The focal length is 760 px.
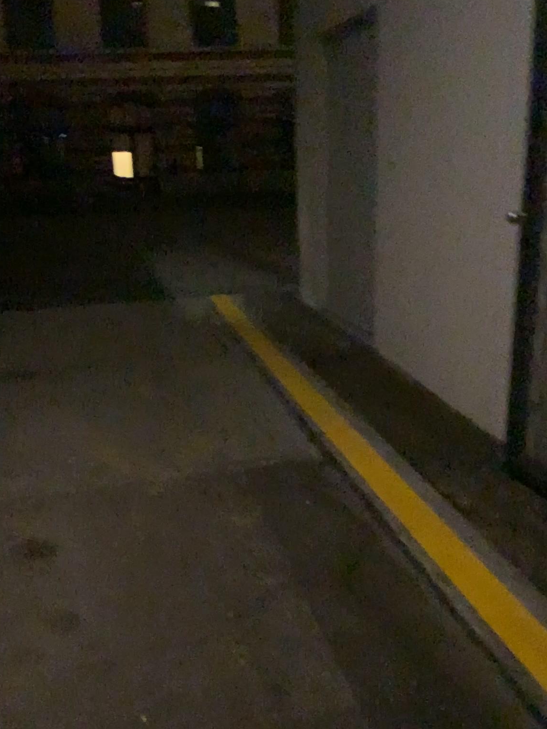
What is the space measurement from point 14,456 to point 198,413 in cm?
103

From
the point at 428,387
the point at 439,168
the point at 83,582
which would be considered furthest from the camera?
the point at 428,387

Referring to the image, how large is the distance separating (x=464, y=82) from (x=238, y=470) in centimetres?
217

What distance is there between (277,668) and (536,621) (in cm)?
81

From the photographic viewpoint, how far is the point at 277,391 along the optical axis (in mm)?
4591

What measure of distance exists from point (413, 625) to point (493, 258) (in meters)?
1.87

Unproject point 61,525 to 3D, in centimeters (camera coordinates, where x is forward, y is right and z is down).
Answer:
(312, -88, 67)

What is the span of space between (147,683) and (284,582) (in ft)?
2.18

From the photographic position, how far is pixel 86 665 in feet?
7.38

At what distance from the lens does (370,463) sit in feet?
11.3

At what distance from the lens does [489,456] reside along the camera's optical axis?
11.5 feet

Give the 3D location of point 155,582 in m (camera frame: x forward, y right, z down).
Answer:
(2.69, -0.42, 0.78)

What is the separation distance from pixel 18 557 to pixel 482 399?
226 cm

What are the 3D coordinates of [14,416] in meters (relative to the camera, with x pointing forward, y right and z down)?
(4.35, -1.50, 0.30)

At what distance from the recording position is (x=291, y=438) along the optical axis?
395cm

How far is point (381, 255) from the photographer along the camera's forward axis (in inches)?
197

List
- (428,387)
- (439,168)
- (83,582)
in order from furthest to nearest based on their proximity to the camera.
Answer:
(428,387) → (439,168) → (83,582)

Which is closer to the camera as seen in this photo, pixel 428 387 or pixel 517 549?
pixel 517 549

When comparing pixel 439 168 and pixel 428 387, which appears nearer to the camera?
pixel 439 168

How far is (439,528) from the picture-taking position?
2.86 m

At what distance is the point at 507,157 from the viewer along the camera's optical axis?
3.41 m

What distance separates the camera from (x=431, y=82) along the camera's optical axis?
4.10m
